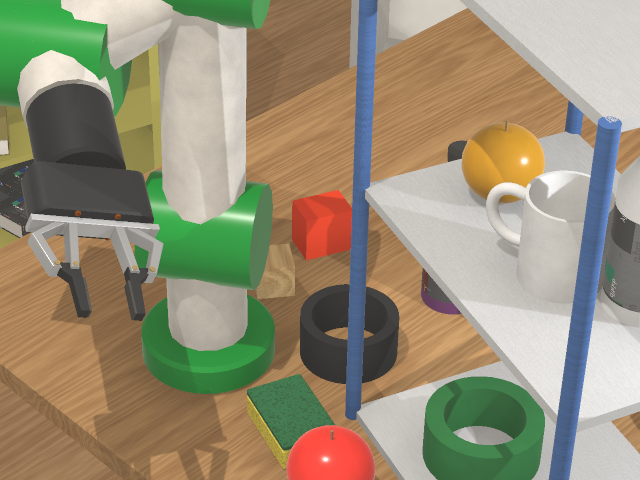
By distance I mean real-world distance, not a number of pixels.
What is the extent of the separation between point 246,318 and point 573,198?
431 millimetres

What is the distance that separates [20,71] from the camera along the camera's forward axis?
56.03 inches

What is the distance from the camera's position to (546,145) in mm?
1499

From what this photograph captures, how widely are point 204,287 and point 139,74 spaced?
1401 mm

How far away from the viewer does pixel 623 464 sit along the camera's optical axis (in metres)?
1.546

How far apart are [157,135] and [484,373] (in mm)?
951

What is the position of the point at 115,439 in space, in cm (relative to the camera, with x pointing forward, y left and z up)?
(157.6, 19.4, -18.9)

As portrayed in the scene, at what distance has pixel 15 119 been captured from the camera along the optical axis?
280.2cm

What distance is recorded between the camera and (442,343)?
66.75 inches

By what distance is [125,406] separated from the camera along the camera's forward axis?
161.3 centimetres

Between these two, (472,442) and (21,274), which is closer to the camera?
(472,442)

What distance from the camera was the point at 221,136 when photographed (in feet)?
4.889

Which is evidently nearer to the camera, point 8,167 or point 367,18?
point 367,18

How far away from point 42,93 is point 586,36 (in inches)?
19.24

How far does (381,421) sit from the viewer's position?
5.207 ft

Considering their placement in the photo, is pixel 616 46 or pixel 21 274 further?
pixel 21 274

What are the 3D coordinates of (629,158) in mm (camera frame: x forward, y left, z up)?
(1971, -367, 97)
